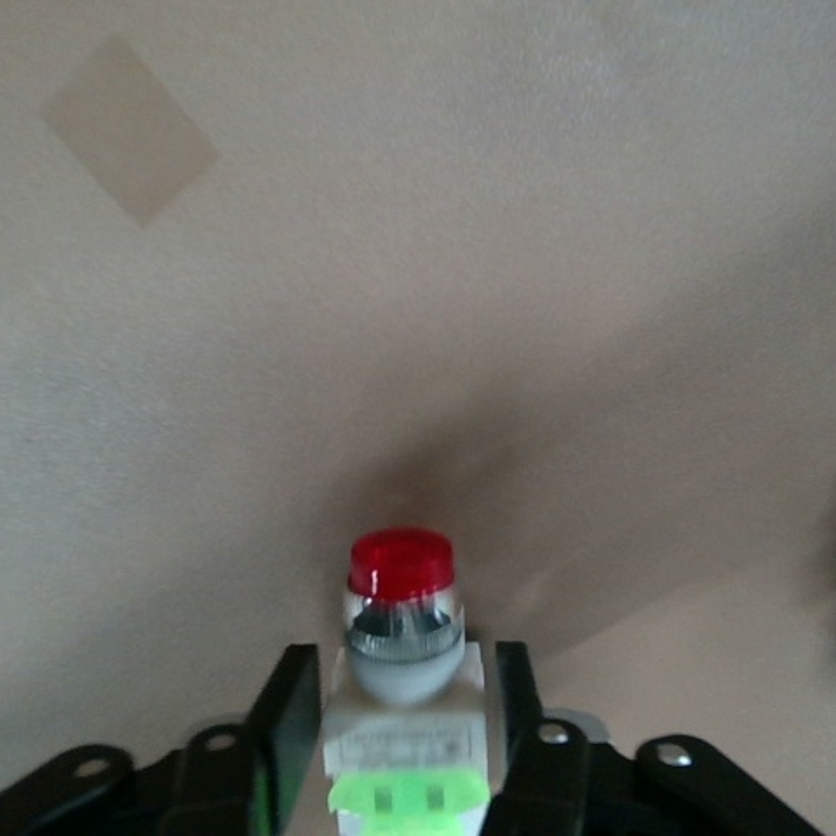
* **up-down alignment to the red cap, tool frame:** up 34mm
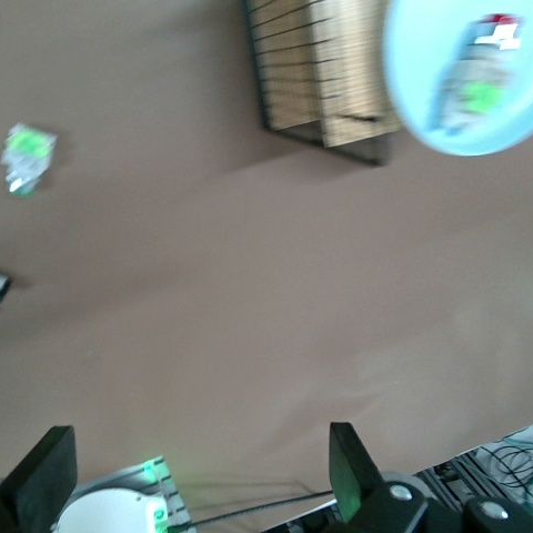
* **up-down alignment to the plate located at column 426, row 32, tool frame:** up 232mm
